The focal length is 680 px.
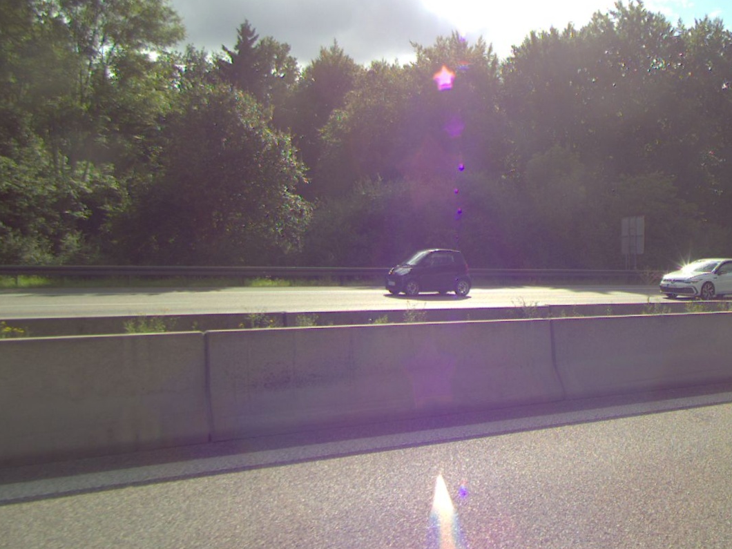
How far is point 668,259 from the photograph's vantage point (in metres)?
42.0

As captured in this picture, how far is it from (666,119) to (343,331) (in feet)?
185

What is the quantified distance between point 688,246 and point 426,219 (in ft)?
61.0

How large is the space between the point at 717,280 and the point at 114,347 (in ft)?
74.8

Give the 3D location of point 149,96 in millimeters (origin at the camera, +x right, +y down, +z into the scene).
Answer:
(-9454, -7612, 31457)

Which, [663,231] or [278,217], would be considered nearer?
[278,217]

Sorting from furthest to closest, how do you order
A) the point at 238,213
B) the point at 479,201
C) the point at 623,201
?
1. the point at 623,201
2. the point at 479,201
3. the point at 238,213

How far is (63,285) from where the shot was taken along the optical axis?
73.7 ft

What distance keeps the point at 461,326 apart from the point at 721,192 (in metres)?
59.0

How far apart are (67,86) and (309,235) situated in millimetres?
11692

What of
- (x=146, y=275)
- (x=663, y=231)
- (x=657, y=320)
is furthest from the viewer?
(x=663, y=231)

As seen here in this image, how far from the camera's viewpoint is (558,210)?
126 ft

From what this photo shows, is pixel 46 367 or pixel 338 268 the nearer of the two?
pixel 46 367

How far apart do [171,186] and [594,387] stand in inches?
1049

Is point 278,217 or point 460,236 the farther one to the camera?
point 460,236

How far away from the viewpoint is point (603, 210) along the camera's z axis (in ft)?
137

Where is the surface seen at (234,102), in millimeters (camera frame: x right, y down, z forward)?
(-6165, -7884, 33297)

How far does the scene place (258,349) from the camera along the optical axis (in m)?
5.88

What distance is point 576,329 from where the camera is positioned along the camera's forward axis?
723cm

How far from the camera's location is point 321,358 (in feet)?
19.9

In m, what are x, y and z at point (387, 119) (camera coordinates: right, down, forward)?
(1.55, -10.44, 47.74)

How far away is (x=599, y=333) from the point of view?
7.32 meters

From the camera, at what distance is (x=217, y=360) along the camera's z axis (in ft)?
18.8
